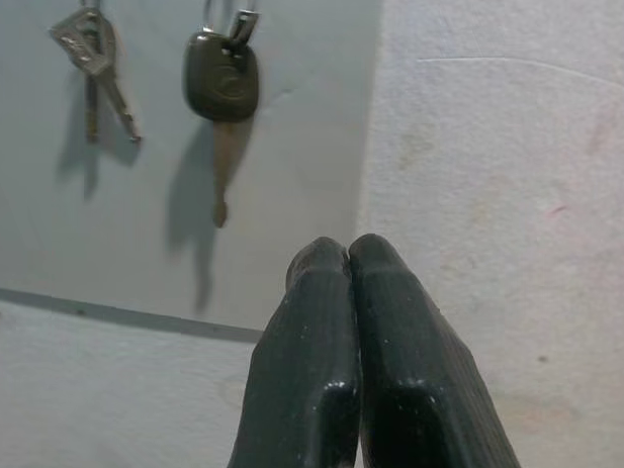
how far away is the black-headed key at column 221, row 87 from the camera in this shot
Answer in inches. Somewhere near 6.4 inches.
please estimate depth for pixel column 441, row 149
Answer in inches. It's about 7.3 inches away.
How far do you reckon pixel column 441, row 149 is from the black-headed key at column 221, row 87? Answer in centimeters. Around 9.9 centimeters.
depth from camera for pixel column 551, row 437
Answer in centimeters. Close to 22.1 centimeters.
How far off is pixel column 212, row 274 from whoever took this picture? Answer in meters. 0.215 meters or so.
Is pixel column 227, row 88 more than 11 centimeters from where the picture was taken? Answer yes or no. yes
